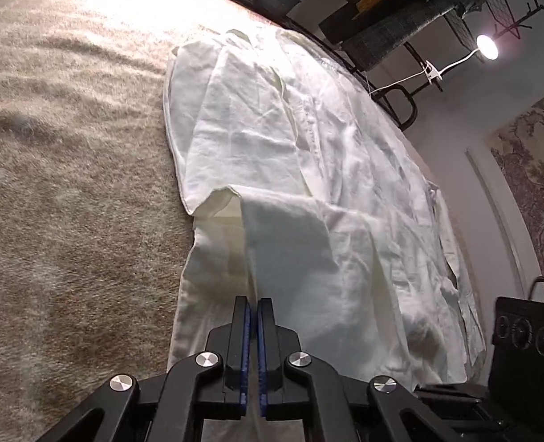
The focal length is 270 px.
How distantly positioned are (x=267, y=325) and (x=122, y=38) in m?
0.243

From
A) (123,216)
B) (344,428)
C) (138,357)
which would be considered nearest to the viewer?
(344,428)

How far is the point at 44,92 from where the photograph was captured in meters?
0.112

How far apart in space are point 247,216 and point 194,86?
12.8 cm

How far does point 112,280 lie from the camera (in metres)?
0.103

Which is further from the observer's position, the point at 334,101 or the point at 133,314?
the point at 334,101

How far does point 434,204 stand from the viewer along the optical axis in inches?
17.61

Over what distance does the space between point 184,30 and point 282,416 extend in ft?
1.057

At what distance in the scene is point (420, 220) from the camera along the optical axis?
0.362 m

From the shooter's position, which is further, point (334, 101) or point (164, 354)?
point (334, 101)

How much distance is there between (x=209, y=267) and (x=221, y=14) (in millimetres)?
381

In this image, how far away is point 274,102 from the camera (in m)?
0.252

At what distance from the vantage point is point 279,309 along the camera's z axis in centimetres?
12.7

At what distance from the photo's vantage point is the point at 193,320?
4.55 inches

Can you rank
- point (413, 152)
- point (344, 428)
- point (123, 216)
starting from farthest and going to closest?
1. point (413, 152)
2. point (123, 216)
3. point (344, 428)

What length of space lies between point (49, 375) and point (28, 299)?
0.032 metres

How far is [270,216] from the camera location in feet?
0.461

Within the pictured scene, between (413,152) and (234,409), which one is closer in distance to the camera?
(234,409)

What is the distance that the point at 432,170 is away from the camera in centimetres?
141.4

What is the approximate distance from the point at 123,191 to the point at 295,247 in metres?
0.093

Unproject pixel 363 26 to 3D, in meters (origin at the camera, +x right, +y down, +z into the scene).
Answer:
(0.356, -0.731, 0.797)

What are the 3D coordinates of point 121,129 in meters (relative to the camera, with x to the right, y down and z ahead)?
(-0.086, -0.055, 0.137)

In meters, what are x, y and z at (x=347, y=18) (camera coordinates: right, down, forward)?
(0.326, -0.831, 0.868)
